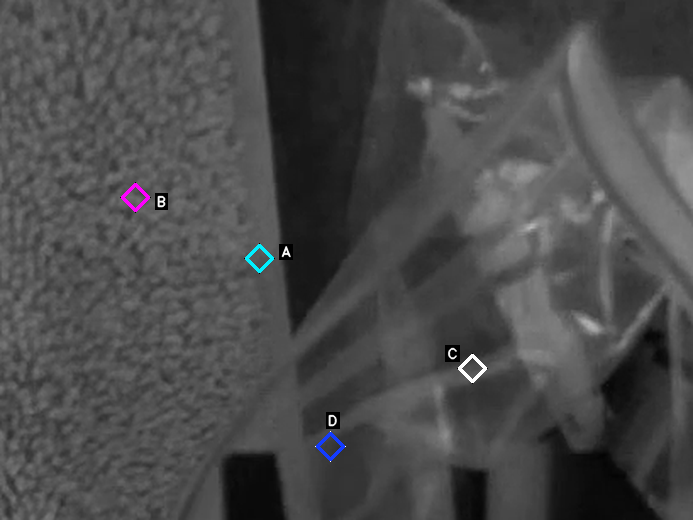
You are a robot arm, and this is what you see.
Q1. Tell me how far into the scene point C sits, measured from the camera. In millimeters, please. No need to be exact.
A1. 197mm

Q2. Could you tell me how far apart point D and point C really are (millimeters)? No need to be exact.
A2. 27mm

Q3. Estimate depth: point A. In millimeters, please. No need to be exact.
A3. 195mm

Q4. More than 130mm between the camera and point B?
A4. Yep

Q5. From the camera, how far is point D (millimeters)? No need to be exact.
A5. 204mm

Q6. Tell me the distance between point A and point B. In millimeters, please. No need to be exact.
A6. 22mm

